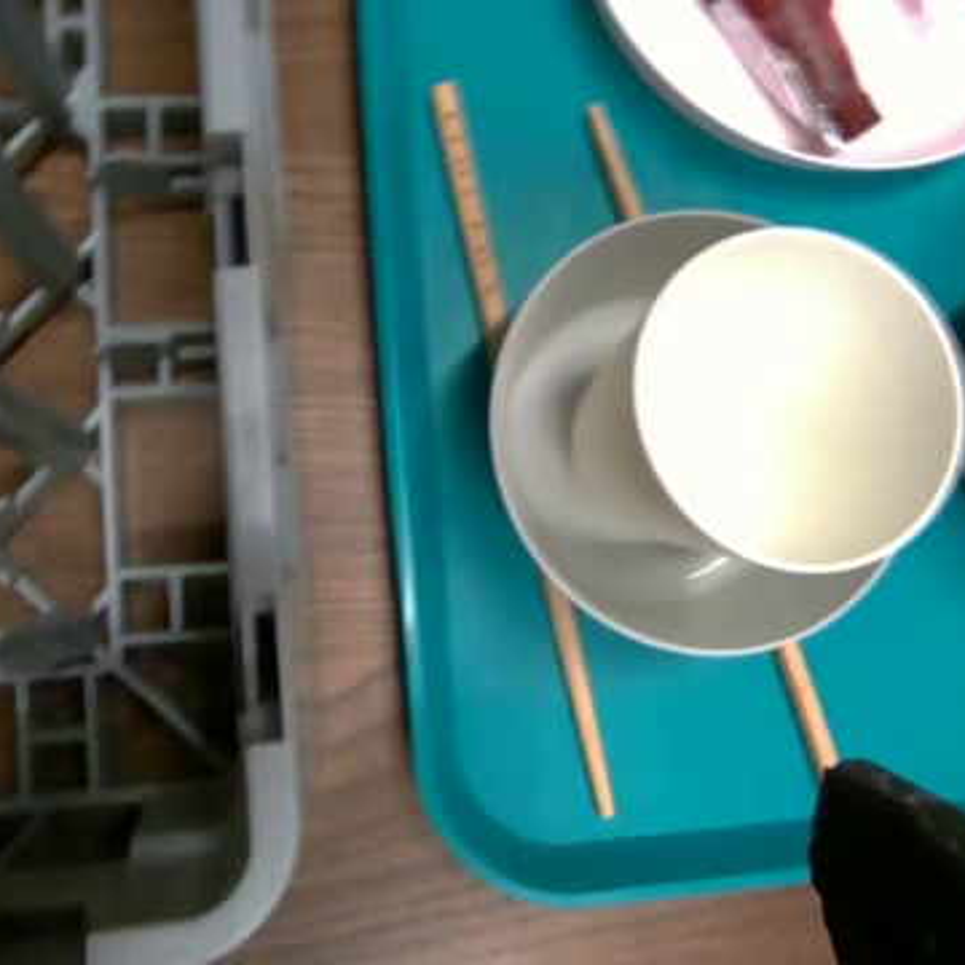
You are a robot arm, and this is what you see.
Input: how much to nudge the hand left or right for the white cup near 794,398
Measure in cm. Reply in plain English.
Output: It comes to 8.6 cm right.
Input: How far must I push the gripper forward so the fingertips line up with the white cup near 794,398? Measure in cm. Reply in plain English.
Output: 10.8 cm forward.
